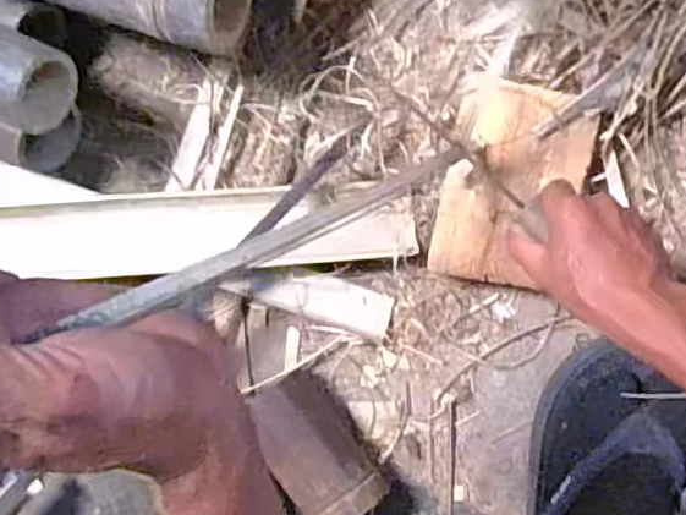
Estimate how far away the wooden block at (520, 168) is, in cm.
62.1
